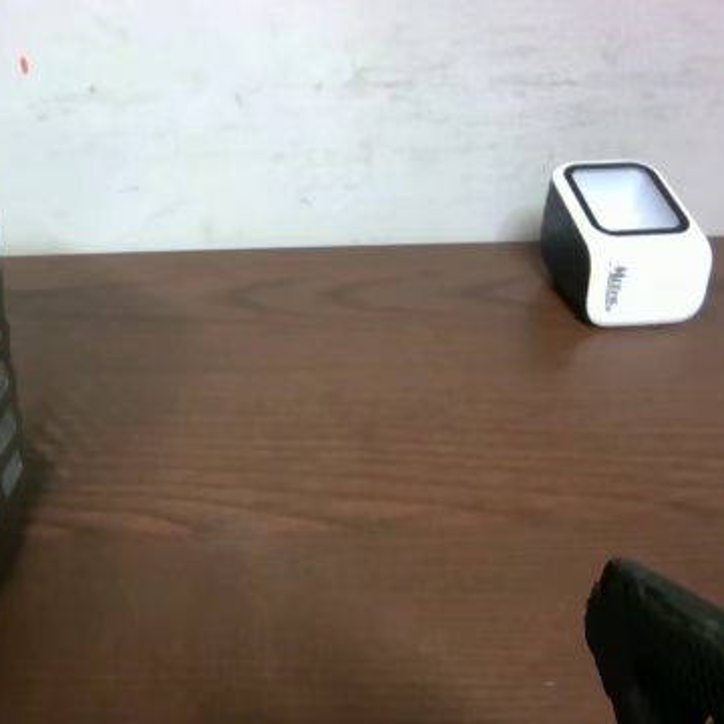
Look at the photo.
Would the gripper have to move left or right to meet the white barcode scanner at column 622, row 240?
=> right
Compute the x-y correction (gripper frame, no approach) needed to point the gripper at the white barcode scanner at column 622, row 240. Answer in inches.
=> 9.6 to the right, then 2.0 down
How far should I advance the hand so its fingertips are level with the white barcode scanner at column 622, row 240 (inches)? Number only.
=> 14.7
